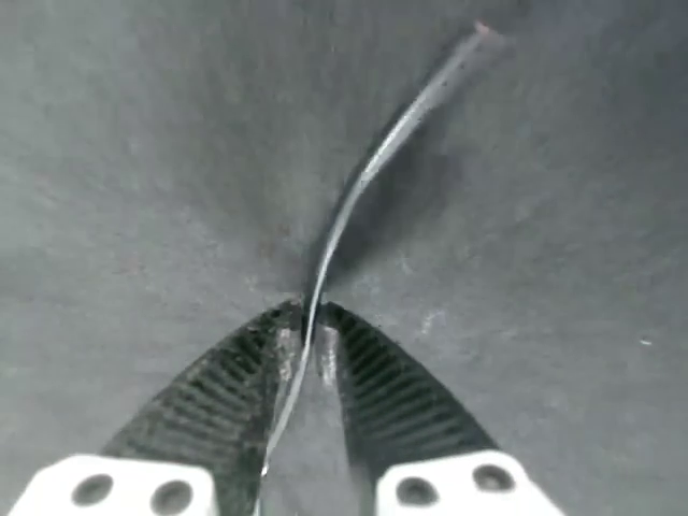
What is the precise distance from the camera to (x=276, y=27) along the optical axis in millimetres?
99

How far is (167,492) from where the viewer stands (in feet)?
0.25

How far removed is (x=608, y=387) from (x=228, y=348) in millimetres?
113

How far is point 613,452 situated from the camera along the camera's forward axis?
0.16 metres

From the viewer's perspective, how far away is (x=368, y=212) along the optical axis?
120 mm

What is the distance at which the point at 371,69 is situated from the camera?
103mm

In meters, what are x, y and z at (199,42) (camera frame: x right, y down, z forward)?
(-0.028, -0.043, 0.101)

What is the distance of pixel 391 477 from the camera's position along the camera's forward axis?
77 millimetres

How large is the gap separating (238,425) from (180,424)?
0.034 feet

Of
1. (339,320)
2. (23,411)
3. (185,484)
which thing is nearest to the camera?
(185,484)

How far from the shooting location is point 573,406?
0.15 metres

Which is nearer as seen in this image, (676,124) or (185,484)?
(185,484)

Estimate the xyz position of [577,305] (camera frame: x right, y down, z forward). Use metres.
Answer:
(0.064, 0.015, 0.132)

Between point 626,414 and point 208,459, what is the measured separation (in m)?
0.13

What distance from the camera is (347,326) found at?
12.2 centimetres

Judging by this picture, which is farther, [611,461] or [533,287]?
[611,461]

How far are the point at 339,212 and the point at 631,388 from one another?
105 millimetres
